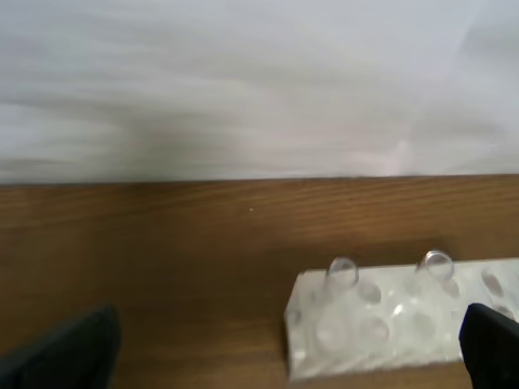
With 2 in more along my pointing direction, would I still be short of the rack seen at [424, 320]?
Yes.
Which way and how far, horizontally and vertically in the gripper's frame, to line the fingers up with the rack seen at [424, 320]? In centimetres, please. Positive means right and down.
[7.9, 9.2]
